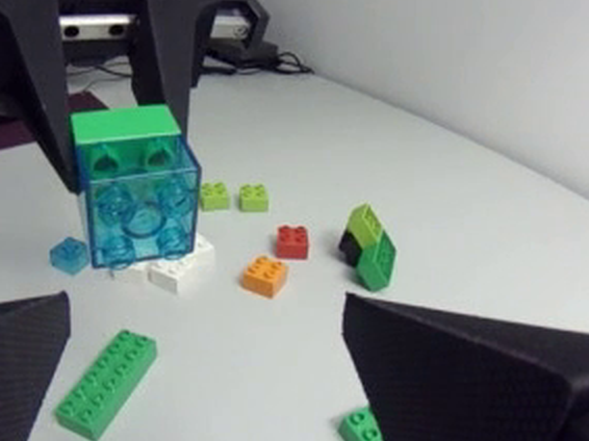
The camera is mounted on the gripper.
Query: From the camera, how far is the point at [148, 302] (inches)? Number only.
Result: 16.1
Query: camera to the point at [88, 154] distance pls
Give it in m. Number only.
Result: 0.121
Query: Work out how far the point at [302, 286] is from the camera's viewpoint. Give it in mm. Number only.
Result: 453
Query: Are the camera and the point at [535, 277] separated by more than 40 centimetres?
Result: yep
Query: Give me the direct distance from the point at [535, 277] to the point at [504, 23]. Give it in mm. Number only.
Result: 461
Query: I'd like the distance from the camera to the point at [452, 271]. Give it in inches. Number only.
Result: 19.3
